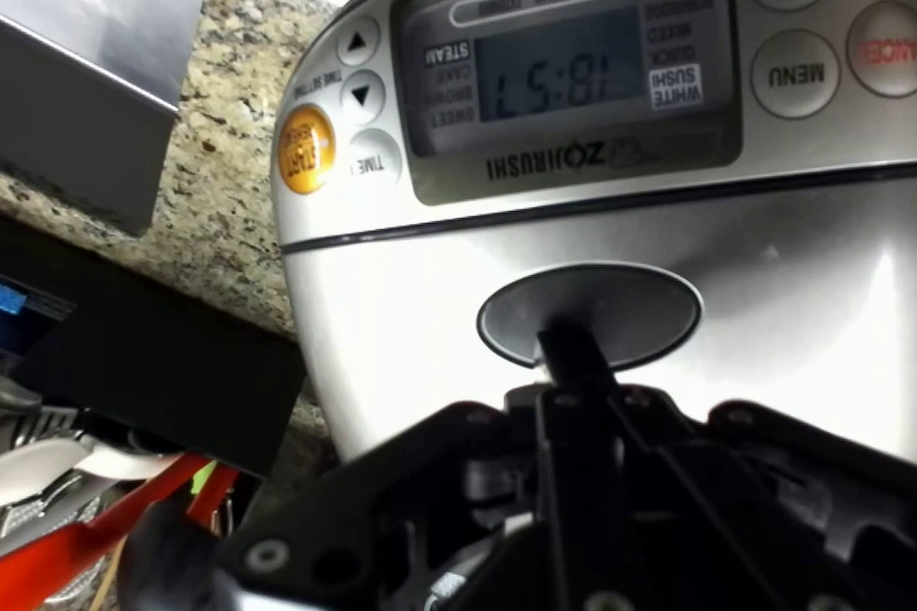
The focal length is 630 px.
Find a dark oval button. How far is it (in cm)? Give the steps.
Pixel: (641, 308)
Endpoints: (480, 311), (699, 320)
Size in pixels = √((699 - 480)² + (320 - 311)²) = 219 px
Real size ≈ 5.9 cm
Distance = focal length · real size / size in pixels = 630 · 5.9 / 219 = 17.0 cm
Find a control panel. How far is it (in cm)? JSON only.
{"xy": [565, 91], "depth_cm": 16.0}
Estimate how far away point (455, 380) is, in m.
0.192
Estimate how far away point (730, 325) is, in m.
0.168
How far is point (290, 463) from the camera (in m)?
0.473
